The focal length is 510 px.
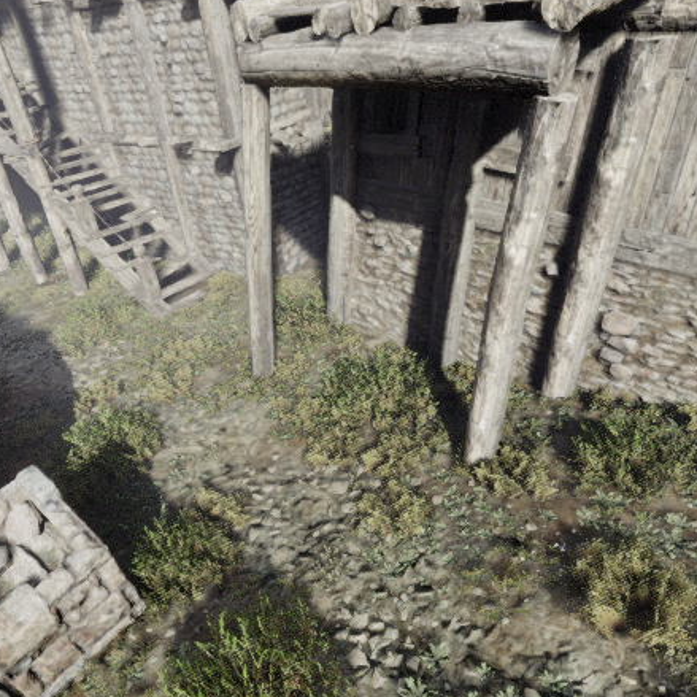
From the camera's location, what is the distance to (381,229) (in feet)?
31.3

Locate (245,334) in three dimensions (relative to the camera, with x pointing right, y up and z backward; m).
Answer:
(-2.29, 0.28, -11.36)

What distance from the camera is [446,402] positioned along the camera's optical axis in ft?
26.9

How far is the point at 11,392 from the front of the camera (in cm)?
1095

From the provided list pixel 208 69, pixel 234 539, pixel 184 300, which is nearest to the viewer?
pixel 234 539

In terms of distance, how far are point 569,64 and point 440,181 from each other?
3.39m

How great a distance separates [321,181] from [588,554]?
38.2 ft

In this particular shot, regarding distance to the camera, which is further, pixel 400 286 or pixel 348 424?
pixel 400 286

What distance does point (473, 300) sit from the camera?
8579 mm

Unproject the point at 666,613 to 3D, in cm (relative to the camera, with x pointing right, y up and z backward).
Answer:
(277, -232, -424)

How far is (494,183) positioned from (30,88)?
556 inches

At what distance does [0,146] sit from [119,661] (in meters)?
13.4

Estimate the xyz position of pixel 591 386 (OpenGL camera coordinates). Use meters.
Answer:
(3.66, -0.60, -7.66)

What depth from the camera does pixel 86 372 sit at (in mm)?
11175

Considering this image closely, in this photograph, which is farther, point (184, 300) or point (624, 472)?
point (184, 300)

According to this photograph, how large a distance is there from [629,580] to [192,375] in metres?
8.40

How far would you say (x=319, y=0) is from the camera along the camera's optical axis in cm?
694

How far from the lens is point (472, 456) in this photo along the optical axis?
21.9ft

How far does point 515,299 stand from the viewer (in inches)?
221

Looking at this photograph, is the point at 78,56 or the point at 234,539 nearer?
the point at 234,539

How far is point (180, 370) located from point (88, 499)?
3.07 m

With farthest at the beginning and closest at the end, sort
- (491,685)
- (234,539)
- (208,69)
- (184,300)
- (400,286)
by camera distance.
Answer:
(184,300), (208,69), (400,286), (234,539), (491,685)

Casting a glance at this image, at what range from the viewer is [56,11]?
13.3 m
